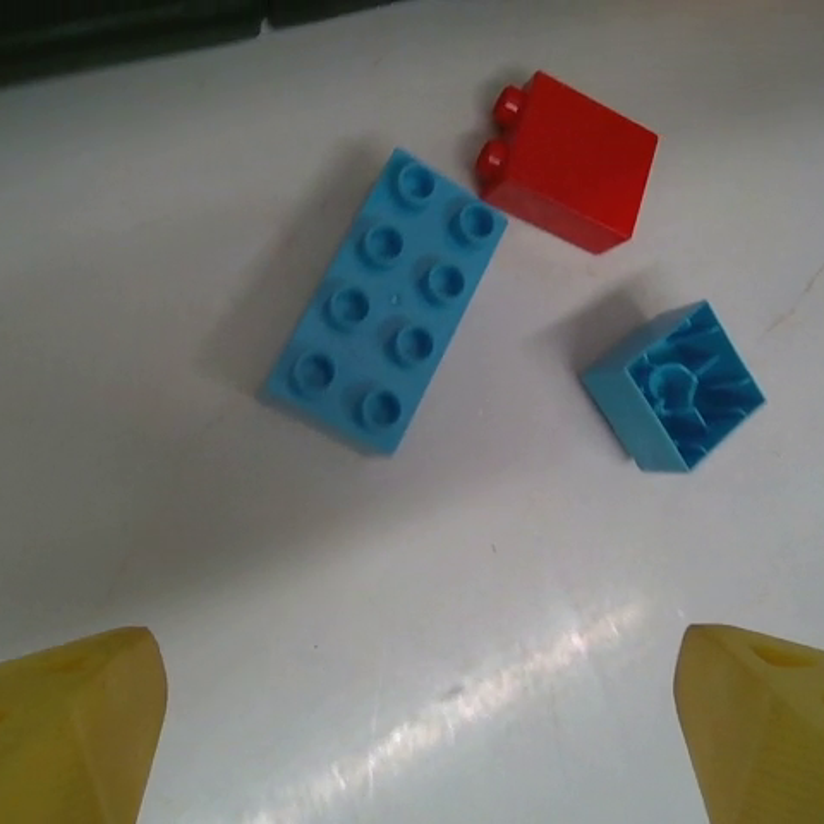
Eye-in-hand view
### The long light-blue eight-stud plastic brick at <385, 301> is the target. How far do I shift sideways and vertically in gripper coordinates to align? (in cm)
0.7 cm to the left / 3.0 cm up

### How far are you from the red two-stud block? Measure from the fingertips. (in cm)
13.0 cm

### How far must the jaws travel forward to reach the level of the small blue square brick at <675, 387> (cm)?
9.4 cm

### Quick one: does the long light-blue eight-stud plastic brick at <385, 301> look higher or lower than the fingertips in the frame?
Higher

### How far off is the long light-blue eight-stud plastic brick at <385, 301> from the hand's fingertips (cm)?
8.0 cm

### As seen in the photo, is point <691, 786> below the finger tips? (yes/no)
Yes

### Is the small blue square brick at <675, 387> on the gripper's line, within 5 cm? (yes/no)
No

